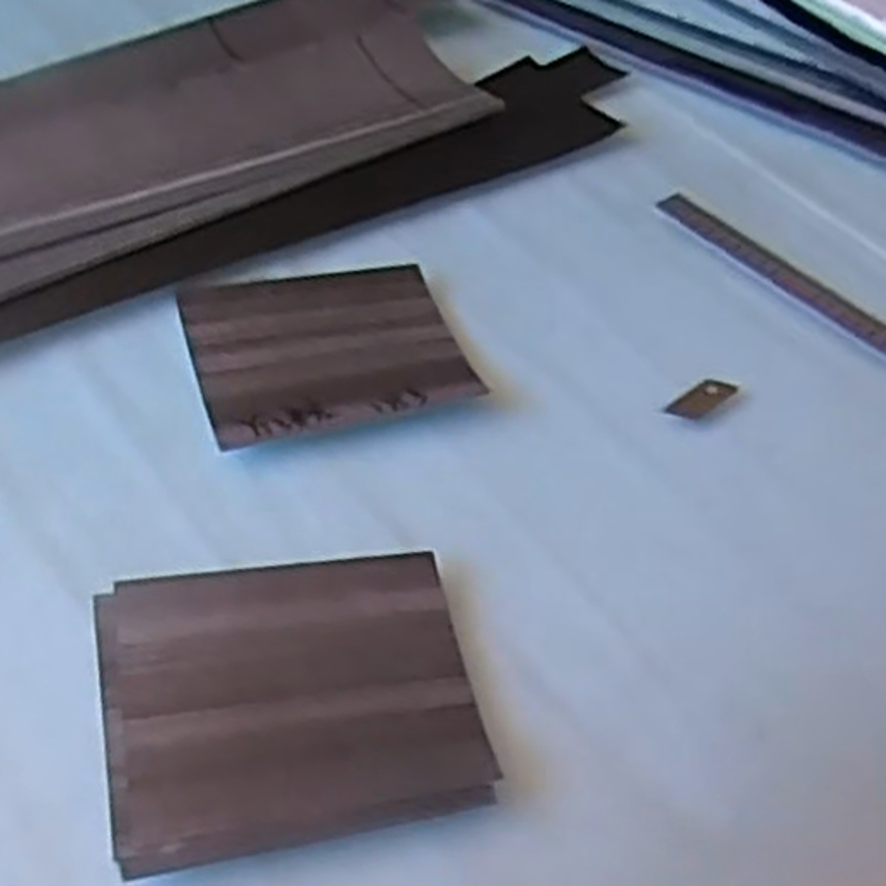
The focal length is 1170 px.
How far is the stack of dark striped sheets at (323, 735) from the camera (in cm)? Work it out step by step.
Endpoints: (104, 740), (466, 666)
Real size ≈ 15.4 cm
Size in the image = √((466 - 104)² + (740 - 666)²) = 369 px
Distance = focal length · real size / size in the image = 1170 · 15.4 / 369 = 48.8 cm
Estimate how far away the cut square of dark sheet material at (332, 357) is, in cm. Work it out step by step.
Endpoints: (194, 376), (450, 327)
Real size ≈ 14.1 cm
Size in the image = √((450 - 194)² + (376 - 327)²) = 261 px
Distance = focal length · real size / size in the image = 1170 · 14.1 / 261 = 63.2 cm
